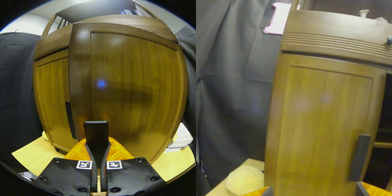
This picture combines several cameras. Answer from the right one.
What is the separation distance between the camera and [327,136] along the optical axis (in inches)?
13.10

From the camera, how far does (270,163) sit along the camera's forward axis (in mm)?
357

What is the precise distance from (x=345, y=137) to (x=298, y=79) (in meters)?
0.175

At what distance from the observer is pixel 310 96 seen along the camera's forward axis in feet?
1.110

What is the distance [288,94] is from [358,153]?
0.696 feet

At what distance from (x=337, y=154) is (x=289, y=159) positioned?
11.1 centimetres

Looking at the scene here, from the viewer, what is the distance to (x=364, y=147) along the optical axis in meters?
0.310

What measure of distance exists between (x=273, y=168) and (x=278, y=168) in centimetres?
1.3

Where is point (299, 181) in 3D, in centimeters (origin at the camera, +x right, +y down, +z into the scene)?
(0.9, 22.7, 34.6)

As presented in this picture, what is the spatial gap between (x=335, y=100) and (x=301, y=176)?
21.7 cm

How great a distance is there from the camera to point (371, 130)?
316 millimetres

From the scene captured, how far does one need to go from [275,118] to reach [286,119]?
23 millimetres

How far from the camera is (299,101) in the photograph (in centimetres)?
34.3

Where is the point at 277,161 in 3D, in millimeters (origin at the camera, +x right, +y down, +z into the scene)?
(-42, 169, 355)

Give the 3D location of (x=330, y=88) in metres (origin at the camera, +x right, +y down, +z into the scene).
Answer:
(0.076, -0.023, 0.331)

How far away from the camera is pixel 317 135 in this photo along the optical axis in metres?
0.337

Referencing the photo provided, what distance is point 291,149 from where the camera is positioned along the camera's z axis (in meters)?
0.348

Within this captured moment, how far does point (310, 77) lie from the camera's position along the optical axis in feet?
1.109
